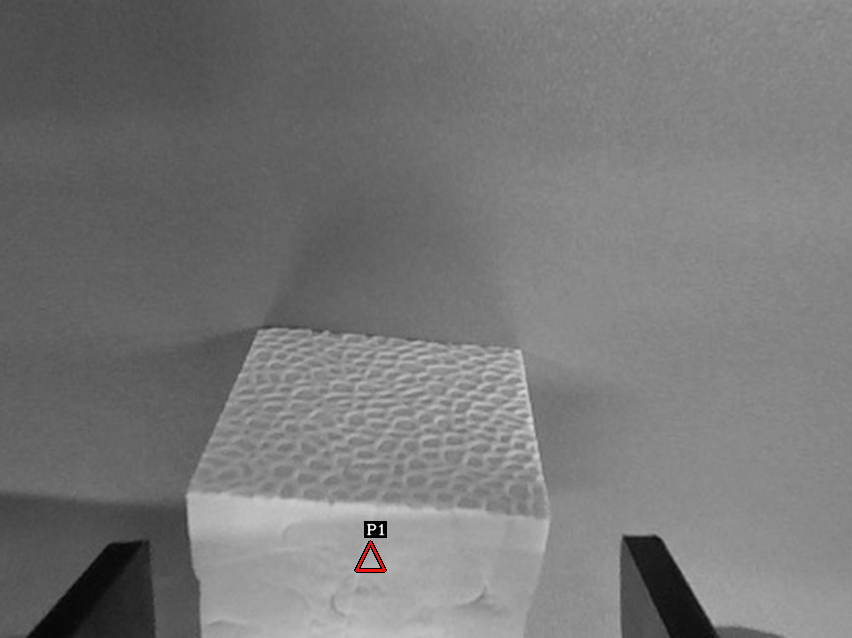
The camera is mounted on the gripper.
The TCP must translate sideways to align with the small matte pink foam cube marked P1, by 0.001 metres to the left.
